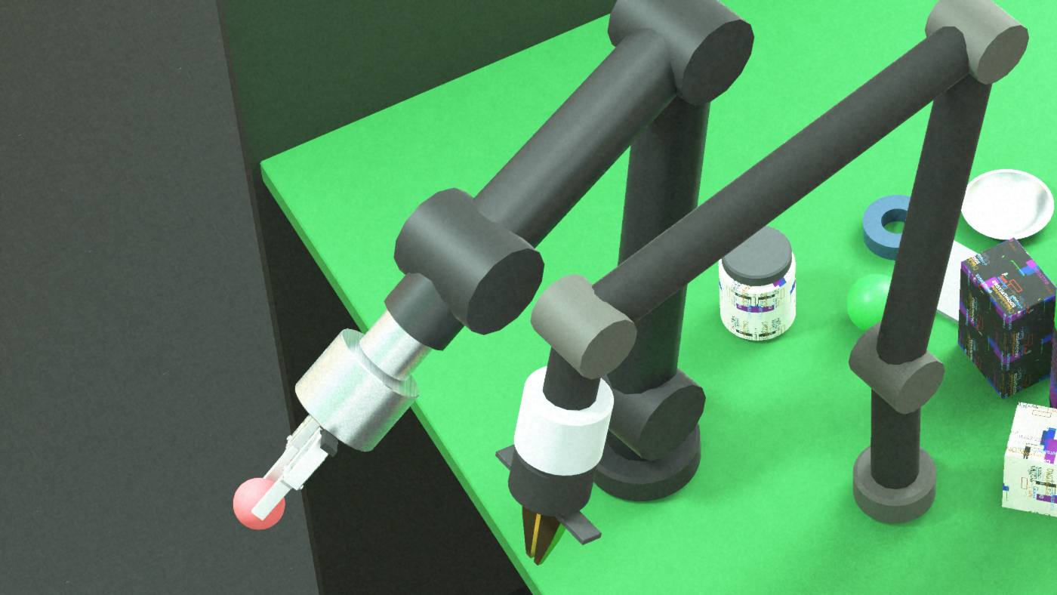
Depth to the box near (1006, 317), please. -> The depth is 3.62 meters.
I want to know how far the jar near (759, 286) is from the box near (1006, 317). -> I'd say 0.24 meters.
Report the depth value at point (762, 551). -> 3.61 meters, roughly.
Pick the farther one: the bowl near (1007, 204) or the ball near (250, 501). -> The bowl lies farther out.
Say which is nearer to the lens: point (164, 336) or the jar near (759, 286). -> The jar near (759, 286), by the look of it.
